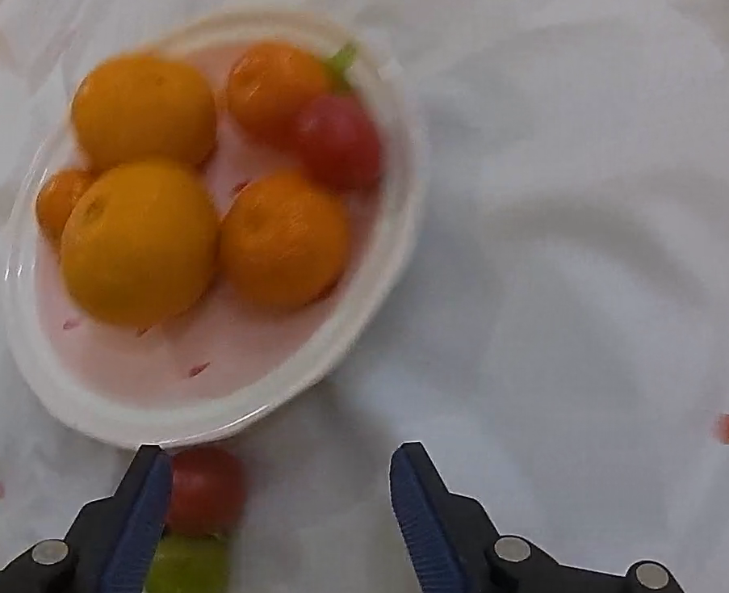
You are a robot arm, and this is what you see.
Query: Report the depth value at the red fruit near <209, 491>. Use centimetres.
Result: 14.8 centimetres
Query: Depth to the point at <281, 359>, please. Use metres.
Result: 0.160 metres
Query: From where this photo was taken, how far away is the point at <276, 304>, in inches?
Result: 6.4 inches
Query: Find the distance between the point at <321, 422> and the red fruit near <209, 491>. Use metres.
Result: 0.044 metres
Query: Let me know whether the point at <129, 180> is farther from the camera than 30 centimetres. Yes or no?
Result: no
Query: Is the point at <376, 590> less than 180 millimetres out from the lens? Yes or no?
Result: yes
